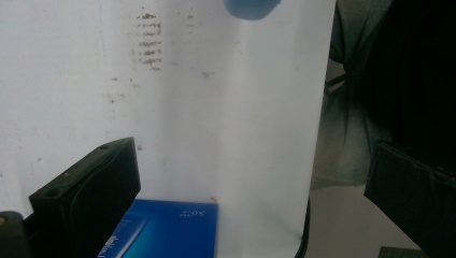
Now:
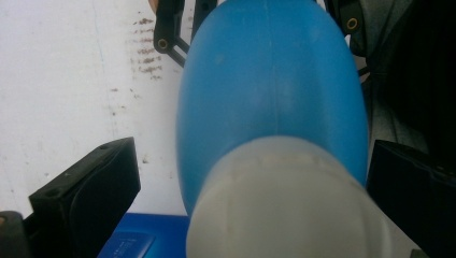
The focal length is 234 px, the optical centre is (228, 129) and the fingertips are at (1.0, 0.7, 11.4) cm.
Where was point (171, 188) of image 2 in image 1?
[164, 175]
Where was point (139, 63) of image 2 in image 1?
[140, 55]
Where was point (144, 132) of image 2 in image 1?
[141, 120]
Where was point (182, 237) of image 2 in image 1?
[175, 221]
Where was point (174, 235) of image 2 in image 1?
[168, 219]
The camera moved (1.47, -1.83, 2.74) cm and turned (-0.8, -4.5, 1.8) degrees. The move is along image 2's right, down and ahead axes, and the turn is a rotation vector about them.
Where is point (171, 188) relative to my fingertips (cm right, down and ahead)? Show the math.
Match in image 1: (164, 175)
Lens distortion: small
With the camera's turn undone = (164, 175) rotated by (0.8, 4.5, -1.8) degrees = (185, 172)
Parallax in y = 172 - 188 = -16 px
Pixels from centre = 172 - 129 = 43 px
Depth = (focal length × move down - pixels from centre × move ahead) / parallax = (234 × (-1.83) - 43 × 2.74) / (-16) = (-428.22 - 117.82) / (-16) = -546.04 / (-16) = 34.1 cm
Right of the camera = (x - centre x) × depth / focal length = (171 - 228) × 34.1 / 234 = -8.3 cm
Down from the camera = (y - centre y) × depth / focal length = (188 - 129) × 34.1 / 234 = 8.6 cm
From the fingertips = (right, down, depth) - fingertips = (-8.3, 8.6, 34.1) - (1.0, 0.7, 11.4) = (-9.3, 7.9, 22.7) cm
Is that point where the fingertips would close? no
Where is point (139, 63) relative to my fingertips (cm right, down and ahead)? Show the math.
Match in image 1: (140, 55)
Lens distortion: small
With the camera's turn undone = (140, 55) rotated by (0.8, 4.5, -1.8) degrees = (158, 56)
Parallax in x = 158 - 139 = 19 px
Pixels from centre = 158 - 228 = -70 px
Depth = (focal length × move right - pixels from centre × move ahead) / parallax = (234 × 1.47 - (-70) × 2.74) / 19 = (343.98 - (-191.8)) / 19 = 535.78 / 19 = 28.2 cm
Right of the camera = (x - centre x) × depth / focal length = (139 - 228) × 28.2 / 234 = -10.7 cm
Down from the camera = (y - centre y) × depth / focal length = (63 - 129) × 28.2 / 234 = -8.0 cm
From the fingertips = (right, down, depth) - fingertips = (-10.7, -8.0, 28.2) - (1.0, 0.7, 11.4) = (-11.7, -8.7, 16.8) cm
Is that point where the fingertips would close? no
